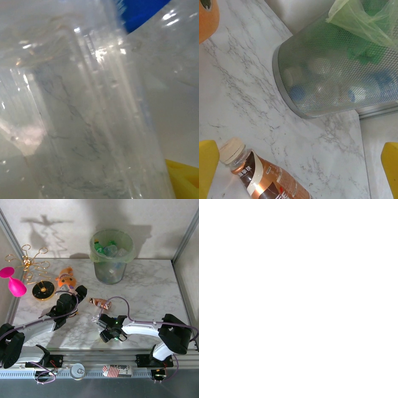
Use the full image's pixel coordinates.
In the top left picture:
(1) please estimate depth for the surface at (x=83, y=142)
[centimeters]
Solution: About 10 centimeters
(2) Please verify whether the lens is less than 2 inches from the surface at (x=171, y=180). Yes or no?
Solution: No
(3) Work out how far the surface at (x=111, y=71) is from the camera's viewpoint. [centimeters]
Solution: About 9 centimeters
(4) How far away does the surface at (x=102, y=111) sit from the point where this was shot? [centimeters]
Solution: About 9 centimeters
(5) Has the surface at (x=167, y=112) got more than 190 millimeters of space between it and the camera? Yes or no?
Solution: No
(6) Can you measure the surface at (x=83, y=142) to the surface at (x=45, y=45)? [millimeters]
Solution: About 57 millimeters
